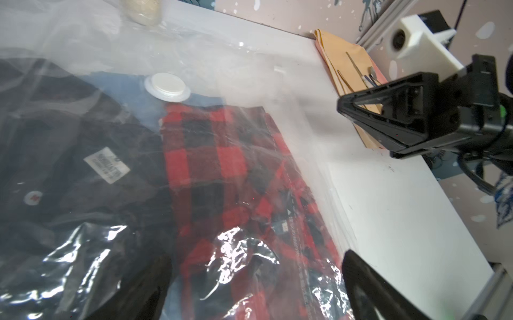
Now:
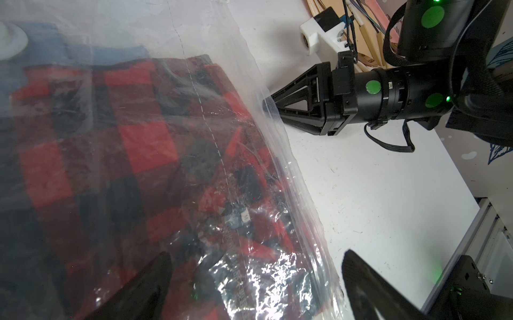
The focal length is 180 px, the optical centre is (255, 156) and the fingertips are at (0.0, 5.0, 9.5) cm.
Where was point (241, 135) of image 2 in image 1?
[285, 164]
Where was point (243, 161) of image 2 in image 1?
[286, 183]
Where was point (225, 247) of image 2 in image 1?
[271, 246]
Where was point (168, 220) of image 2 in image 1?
[236, 215]
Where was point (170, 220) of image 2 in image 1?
[237, 216]
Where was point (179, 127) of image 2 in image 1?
[247, 153]
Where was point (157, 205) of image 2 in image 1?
[232, 203]
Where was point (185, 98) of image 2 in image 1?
[250, 134]
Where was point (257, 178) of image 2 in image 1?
[295, 198]
